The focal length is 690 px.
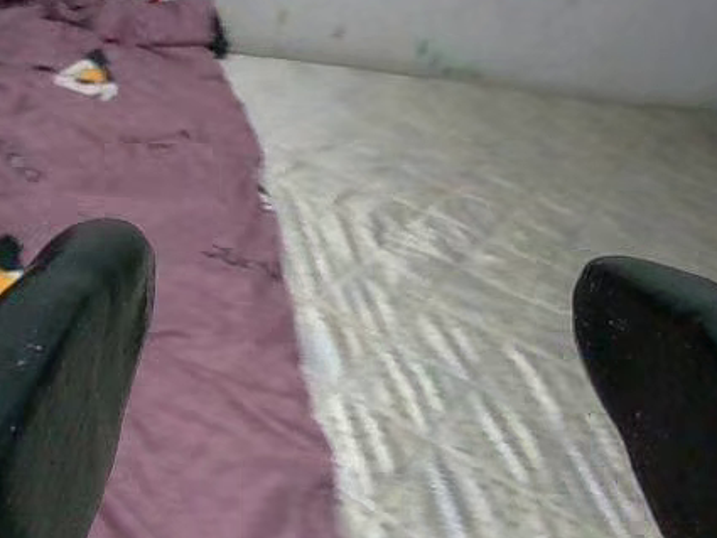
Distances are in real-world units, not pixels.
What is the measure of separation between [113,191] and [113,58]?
13.77 inches

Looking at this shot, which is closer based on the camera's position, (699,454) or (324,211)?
(699,454)

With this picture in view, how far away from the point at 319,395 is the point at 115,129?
1.554ft

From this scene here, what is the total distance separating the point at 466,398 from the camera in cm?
68.5

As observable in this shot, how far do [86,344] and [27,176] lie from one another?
77.8 cm

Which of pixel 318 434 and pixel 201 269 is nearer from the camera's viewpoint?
pixel 318 434

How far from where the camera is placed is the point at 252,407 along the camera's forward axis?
0.57 metres

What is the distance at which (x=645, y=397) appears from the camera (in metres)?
0.09

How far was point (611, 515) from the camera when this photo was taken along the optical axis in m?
0.61

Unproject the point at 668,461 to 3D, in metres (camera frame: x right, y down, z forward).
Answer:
(0.036, 0.022, 0.083)

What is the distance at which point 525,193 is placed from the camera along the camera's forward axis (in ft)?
3.56

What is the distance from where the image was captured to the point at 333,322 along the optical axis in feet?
2.38

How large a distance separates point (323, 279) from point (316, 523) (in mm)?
331

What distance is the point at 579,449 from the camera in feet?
2.19

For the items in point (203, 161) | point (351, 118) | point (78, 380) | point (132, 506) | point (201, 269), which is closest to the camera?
point (78, 380)

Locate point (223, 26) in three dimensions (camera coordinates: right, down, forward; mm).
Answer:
(-259, -465, 1268)

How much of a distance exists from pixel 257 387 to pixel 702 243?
2.671 ft

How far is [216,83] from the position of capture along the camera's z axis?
1064 millimetres

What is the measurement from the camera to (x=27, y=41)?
0.98 meters

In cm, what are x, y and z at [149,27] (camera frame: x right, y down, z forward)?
(-35.2, -40.6, 110.9)

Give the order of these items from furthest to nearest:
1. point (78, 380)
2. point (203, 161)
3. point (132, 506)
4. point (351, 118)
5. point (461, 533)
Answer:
point (351, 118) > point (203, 161) > point (461, 533) > point (132, 506) > point (78, 380)

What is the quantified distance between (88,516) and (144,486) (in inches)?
17.53

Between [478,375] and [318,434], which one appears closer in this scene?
[318,434]
